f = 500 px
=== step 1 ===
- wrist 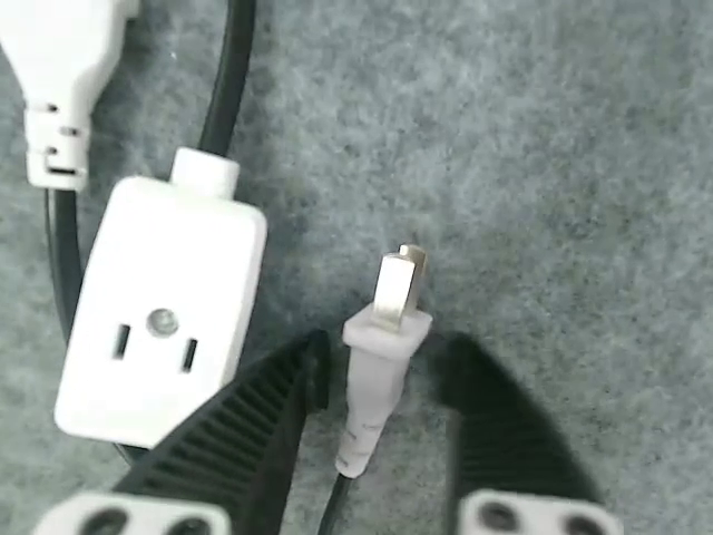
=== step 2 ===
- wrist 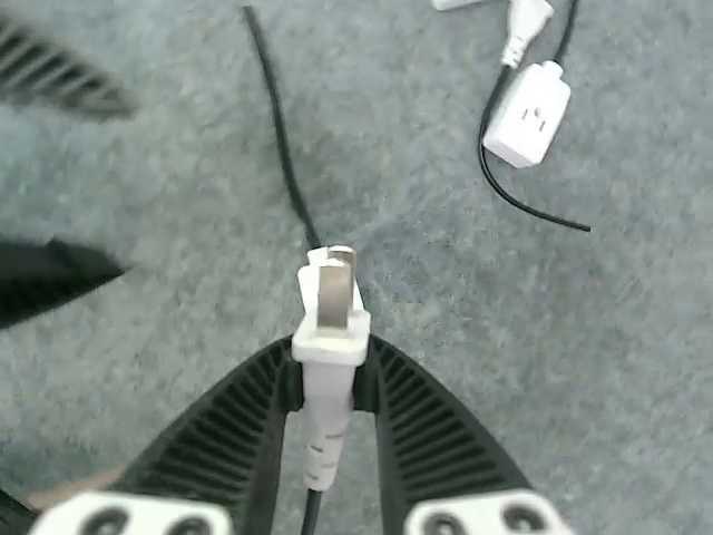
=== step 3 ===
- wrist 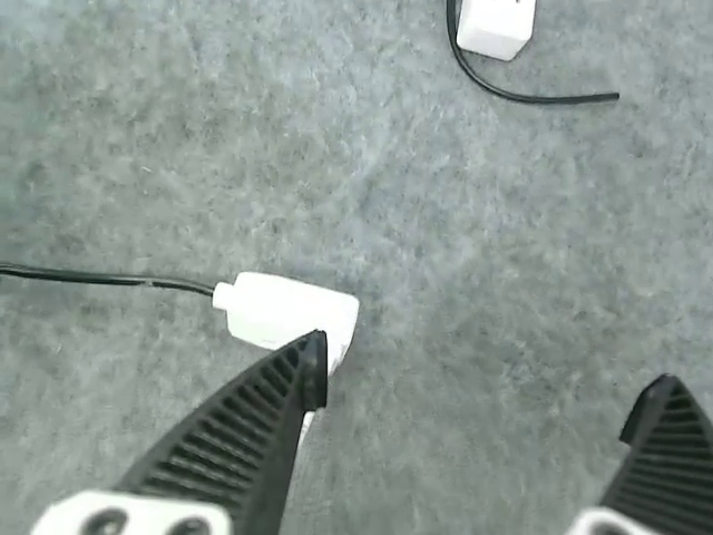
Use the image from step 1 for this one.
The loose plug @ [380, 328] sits 0.101 metres from the camera.
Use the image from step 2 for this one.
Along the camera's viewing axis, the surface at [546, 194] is 0.304 metres out.
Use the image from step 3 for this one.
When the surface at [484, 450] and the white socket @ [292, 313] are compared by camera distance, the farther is the surface at [484, 450].
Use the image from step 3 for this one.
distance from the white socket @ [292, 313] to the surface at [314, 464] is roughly 0.070 metres
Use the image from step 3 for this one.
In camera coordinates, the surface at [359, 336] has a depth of 0.225 metres.
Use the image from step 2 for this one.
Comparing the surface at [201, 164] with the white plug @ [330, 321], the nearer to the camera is the white plug @ [330, 321].
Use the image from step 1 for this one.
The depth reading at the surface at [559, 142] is 0.117 metres.
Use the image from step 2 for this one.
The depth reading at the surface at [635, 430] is 0.330 metres.
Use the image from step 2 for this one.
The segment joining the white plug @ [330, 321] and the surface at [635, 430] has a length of 0.302 metres.
